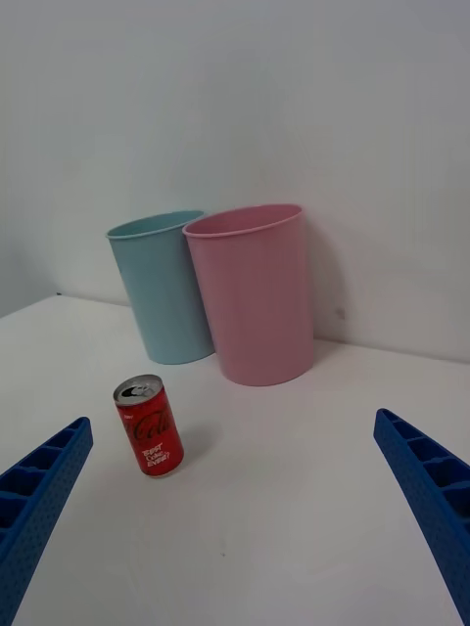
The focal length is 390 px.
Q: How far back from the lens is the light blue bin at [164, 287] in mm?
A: Roughly 585 mm from the viewpoint.
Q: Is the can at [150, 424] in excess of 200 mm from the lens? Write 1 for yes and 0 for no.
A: 1
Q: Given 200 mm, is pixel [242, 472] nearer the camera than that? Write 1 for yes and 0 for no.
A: 0
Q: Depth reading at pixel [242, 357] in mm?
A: Looks like 535 mm.
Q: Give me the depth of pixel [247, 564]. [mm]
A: It's 318 mm away.
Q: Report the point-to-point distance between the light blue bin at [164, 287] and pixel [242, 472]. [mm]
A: Looks like 297 mm.
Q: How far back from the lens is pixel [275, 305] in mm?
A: Around 494 mm.
